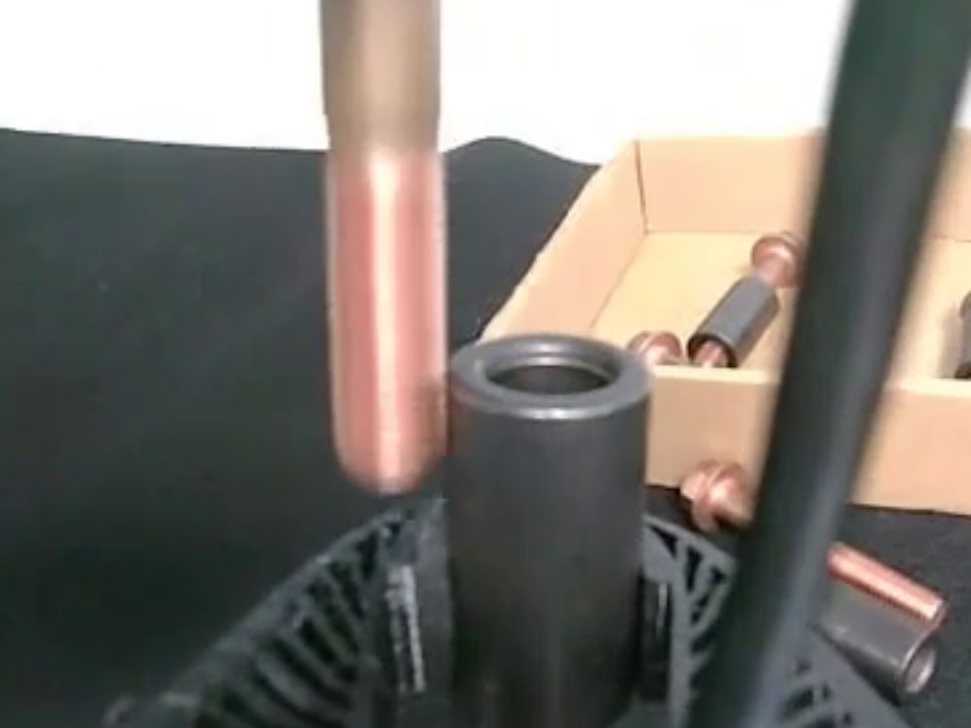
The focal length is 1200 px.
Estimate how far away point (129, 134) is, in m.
0.604
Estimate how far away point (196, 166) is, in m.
0.572
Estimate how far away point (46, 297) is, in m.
0.482
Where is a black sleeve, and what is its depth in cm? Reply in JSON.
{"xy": [545, 518], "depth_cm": 10.7}
